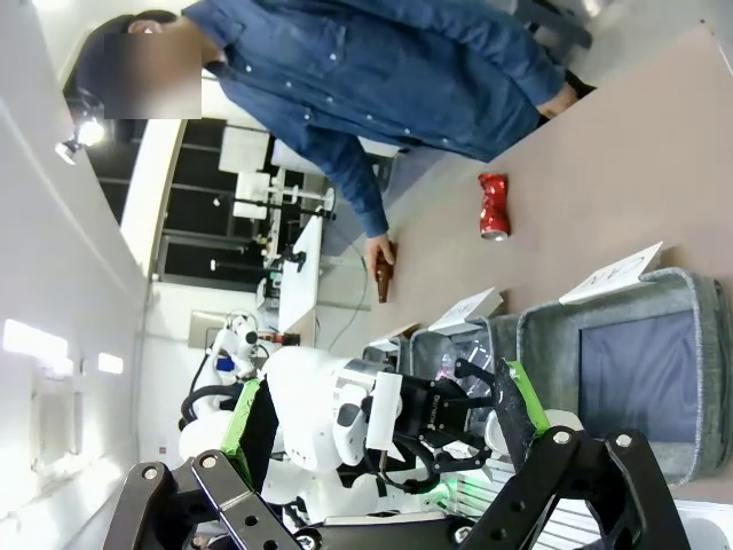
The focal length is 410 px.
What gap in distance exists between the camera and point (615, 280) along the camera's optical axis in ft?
1.367

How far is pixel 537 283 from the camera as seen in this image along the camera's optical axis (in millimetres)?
672

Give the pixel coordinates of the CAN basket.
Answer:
(676,288)

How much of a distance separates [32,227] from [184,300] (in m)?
3.896

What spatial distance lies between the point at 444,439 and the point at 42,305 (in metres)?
2.808

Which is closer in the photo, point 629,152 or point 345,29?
point 629,152

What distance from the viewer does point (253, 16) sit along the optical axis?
0.632m

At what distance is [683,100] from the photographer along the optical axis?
400 millimetres

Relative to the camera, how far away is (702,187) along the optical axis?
15.04 inches

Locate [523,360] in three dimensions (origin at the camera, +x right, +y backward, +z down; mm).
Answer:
(220, -549, 109)

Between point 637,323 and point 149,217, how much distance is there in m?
6.463

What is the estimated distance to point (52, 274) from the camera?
2.299m

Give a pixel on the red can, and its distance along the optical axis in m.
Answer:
[493, 206], 0.753 m

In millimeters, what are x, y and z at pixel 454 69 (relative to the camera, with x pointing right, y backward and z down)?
(165, -708, -403)

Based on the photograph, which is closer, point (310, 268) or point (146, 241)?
point (310, 268)

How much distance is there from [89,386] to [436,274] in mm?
3535

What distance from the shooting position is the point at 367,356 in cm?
116.9

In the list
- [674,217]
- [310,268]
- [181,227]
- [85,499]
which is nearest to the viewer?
[674,217]

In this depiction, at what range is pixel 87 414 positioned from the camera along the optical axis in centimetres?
297.3
